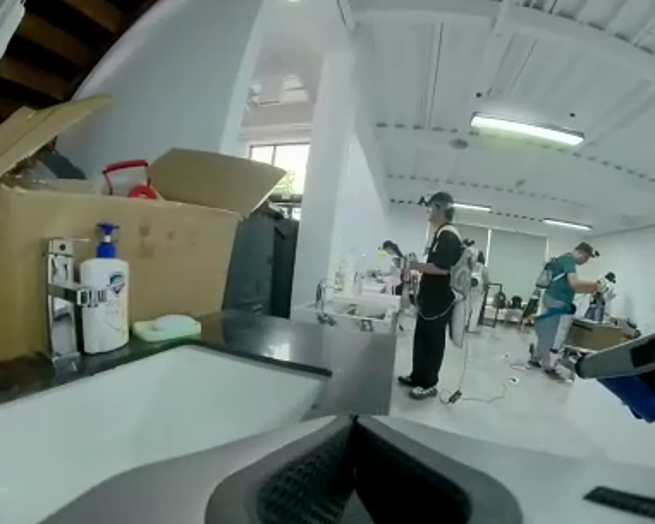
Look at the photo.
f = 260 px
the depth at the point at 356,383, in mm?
367 mm
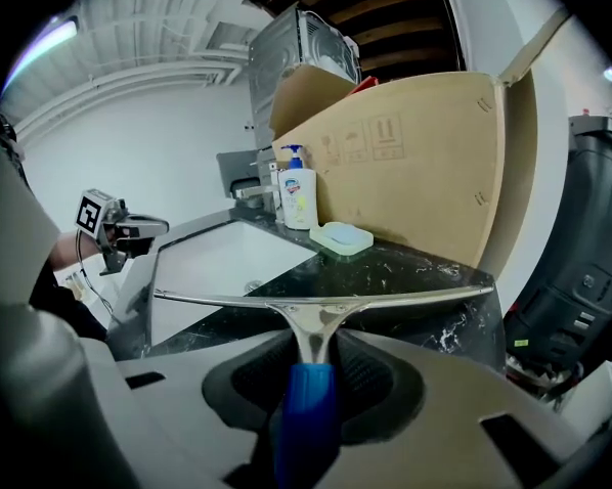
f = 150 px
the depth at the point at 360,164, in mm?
258 mm
